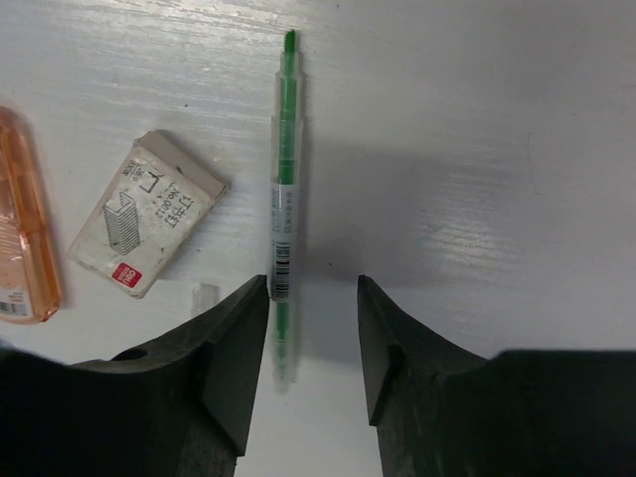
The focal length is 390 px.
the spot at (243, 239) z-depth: 5.8 inches
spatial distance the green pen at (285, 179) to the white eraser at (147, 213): 1.8 inches
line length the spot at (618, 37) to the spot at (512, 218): 2.4 inches
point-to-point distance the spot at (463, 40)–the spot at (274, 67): 2.2 inches
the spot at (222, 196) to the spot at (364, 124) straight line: 2.1 inches
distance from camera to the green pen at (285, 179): 5.3 inches
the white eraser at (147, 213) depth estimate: 5.0 inches
